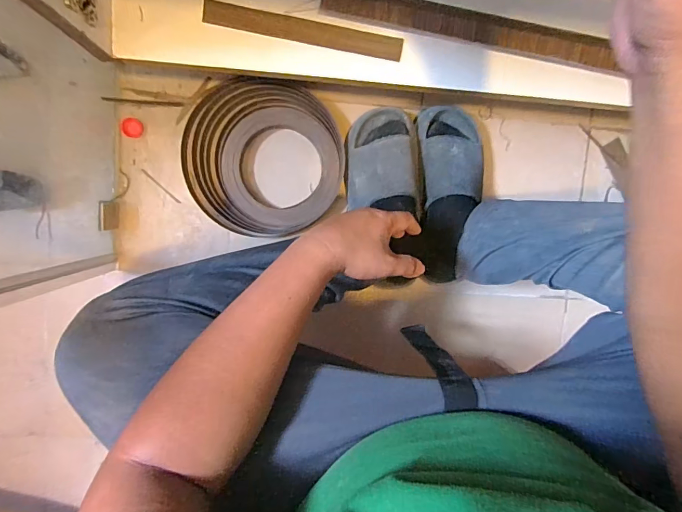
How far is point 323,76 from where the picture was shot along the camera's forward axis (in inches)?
21.76

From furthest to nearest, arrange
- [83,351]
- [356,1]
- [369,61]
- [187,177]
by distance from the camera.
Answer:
[187,177] → [369,61] → [356,1] → [83,351]

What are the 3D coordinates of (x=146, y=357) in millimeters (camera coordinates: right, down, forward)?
(-183, 95, 374)

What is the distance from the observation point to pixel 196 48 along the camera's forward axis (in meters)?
0.511

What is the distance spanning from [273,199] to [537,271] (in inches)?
15.95

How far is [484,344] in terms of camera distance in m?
0.731

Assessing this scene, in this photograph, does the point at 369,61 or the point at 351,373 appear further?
the point at 369,61

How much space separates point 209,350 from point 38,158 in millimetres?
524

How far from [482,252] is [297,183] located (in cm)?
30.7

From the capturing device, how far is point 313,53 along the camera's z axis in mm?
540

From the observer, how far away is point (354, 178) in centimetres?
62.1

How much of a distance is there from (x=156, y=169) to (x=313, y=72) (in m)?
0.296

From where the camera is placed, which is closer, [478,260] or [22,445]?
[478,260]

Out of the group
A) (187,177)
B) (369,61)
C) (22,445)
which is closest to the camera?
(369,61)

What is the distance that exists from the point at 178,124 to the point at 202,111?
5.0cm

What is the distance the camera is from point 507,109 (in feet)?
2.169

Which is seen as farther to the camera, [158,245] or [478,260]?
[158,245]

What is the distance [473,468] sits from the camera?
0.941 feet

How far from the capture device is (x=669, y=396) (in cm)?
26.1

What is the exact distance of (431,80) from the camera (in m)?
0.546

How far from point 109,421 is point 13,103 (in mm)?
533

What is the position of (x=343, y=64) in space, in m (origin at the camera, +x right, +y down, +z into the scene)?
(0.003, -0.262, 0.546)

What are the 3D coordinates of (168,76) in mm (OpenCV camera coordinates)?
(-268, -279, 621)
